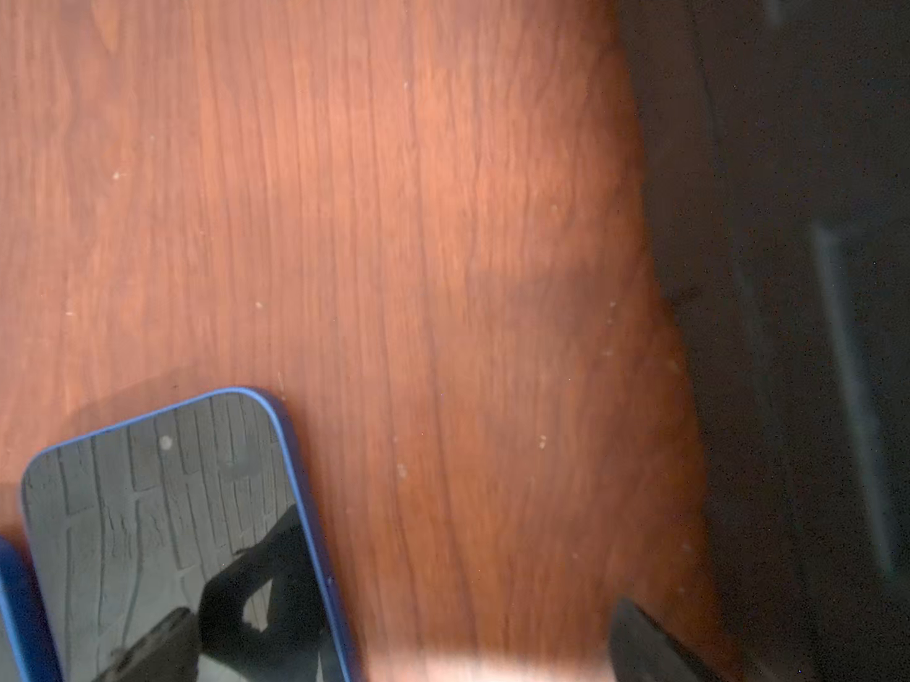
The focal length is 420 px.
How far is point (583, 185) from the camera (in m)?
0.108
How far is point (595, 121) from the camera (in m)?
0.108
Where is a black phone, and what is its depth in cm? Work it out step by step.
Pixel: (167, 508)
Endpoints: (52, 634), (327, 555)
Apparent size = √((327 − 52)² + (634 − 555)²) = 286 px
True size ≈ 7.9 cm
Depth = focal length × true size / apparent size = 420 × 7.9 / 286 = 11.6 cm
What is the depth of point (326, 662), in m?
0.105
